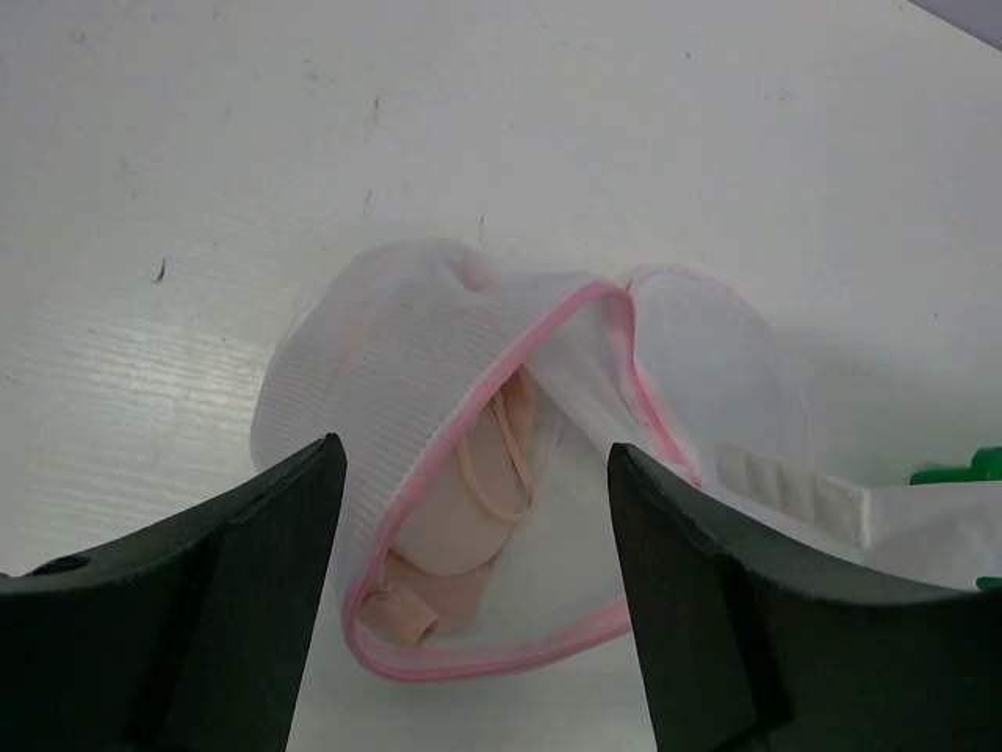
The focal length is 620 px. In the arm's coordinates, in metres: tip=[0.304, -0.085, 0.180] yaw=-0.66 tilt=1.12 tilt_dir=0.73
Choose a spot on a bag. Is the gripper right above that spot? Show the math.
Bag: at (478, 384)
Going straight down, the gripper lands at: (454, 457)
Gap right in the picture ~ 0.005 m
Gap up in the picture ~ 0.021 m
Picture right, in the arm's axes = (cos(yaw), sin(yaw)) = (cos(-0.66), sin(-0.66)) = (0.790, -0.613)
Picture up, in the arm's axes = (-sin(yaw), cos(yaw)) = (0.613, 0.790)
Move = gap right * picture right + gap up * picture up = 0.005 * (0.790, -0.613) + 0.021 * (0.613, 0.790) = (0.017, 0.014) m
Target = tip + move = (0.304, -0.085) + (0.017, 0.014) = (0.321, -0.071) m
Distance to move = sqrt(0.017**2 + 0.014**2) = 0.022 m
Lined up (within 0.02 m)? 0.022 >= 0.02, so no
